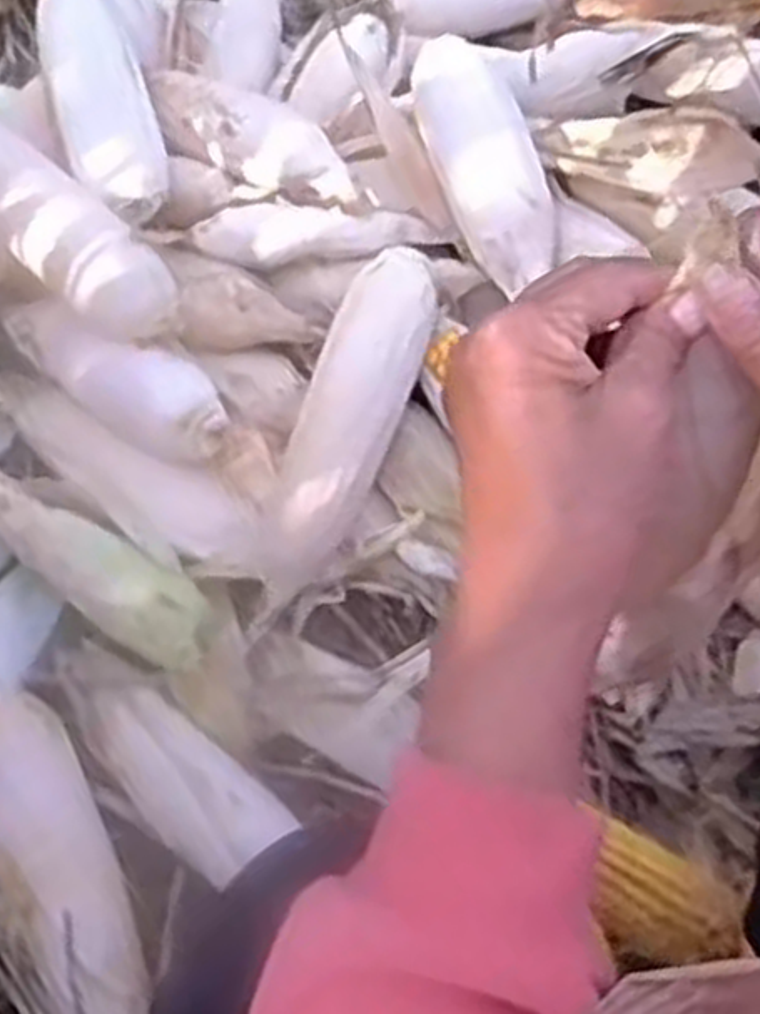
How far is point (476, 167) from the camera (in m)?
0.816
